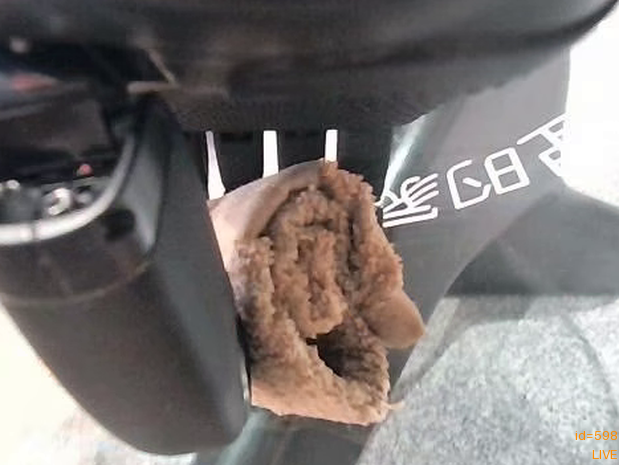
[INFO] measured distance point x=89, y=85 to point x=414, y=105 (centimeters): 5.3
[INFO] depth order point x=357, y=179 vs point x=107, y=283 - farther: point x=357, y=179
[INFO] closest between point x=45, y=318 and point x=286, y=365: point x=45, y=318
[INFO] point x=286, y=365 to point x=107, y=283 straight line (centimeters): 4.2
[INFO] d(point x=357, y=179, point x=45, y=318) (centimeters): 7.2
